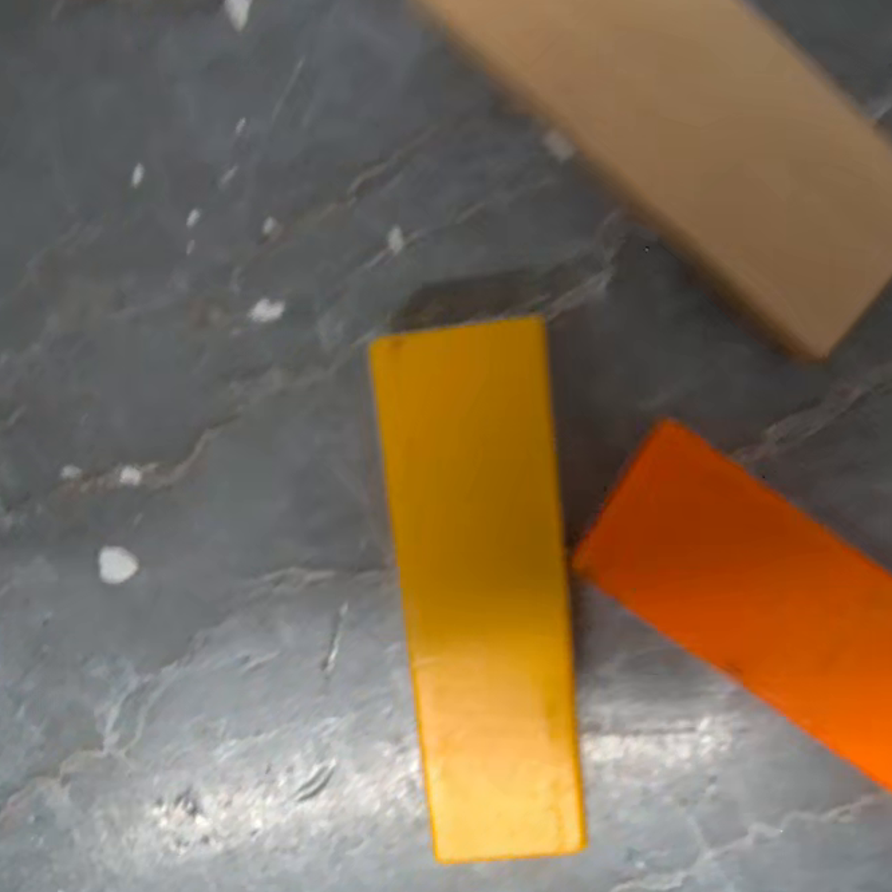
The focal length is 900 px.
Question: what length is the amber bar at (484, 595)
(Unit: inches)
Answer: Roughly 3.6 inches at its longest.

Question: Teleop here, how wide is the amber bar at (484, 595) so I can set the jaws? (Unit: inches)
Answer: About 1.2 inches.

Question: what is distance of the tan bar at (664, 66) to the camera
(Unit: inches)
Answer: Roughly 5.6 inches from the viewpoint.

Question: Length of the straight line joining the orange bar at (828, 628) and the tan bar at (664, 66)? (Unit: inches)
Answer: Close to 3.6 inches.

